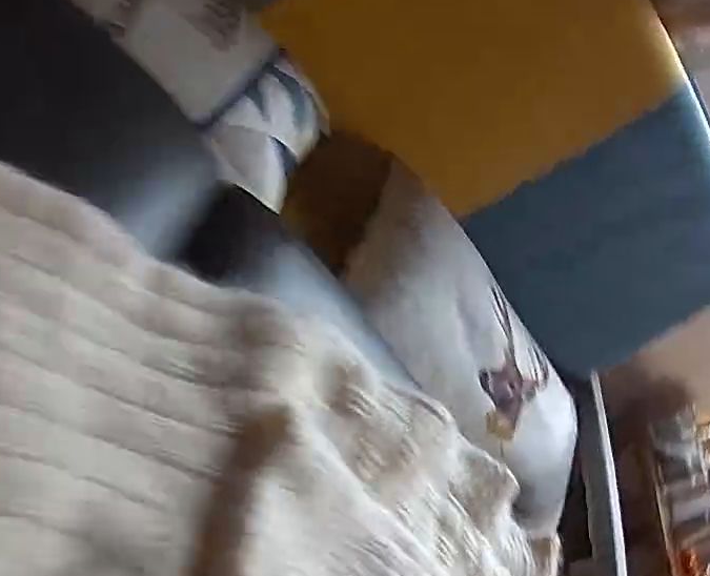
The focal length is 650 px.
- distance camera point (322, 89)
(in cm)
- 79.6 cm
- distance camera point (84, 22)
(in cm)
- 28.4 cm
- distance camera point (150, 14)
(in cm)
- 51.1 cm
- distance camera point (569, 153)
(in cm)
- 84.7 cm
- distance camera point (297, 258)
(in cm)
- 34.0 cm
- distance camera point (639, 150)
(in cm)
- 85.0 cm
